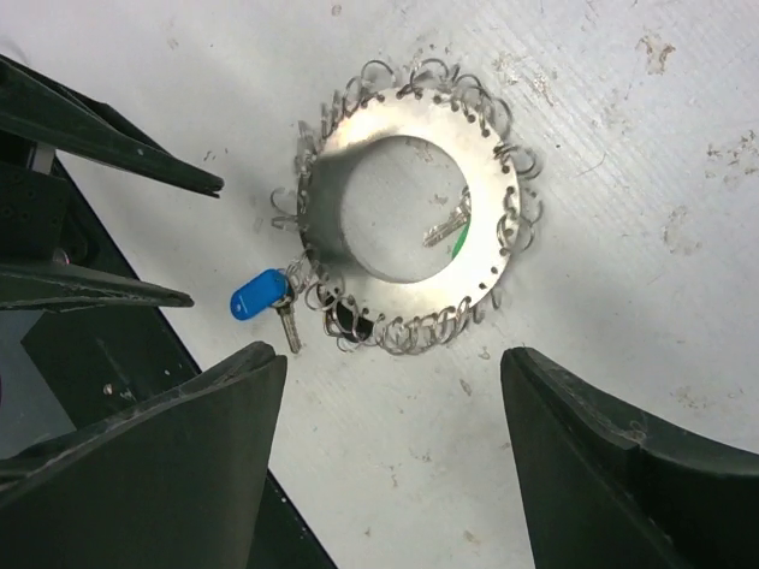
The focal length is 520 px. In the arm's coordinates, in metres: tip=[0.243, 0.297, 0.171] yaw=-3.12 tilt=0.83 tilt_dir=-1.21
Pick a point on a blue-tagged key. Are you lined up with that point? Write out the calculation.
Blue-tagged key: at (264, 289)
Going straight down, the gripper lands at: (492, 290)
Error right in the image ≈ -0.149 m
Error up in the image ≈ -0.003 m
Image right, in the arm's axes = (cos(yaw), sin(yaw)) = (cos(-3.12), sin(-3.12)) = (-1.000, -0.022)
Image up, in the arm's axes = (-sin(yaw), cos(yaw)) = (0.022, -1.000)
Move = error right × image right + error up × image up = -0.149 × (-1.000, -0.022) + (-0.003) × (0.022, -1.000) = (0.149, 0.006) m
New position = tip + move = (0.243, 0.297) + (0.149, 0.006) = (0.392, 0.303) m
Distance to move = √(0.149² + 0.006²) = 0.149 m
Lined up (within 0.02 m)? 0.149 ≥ 0.02, so no
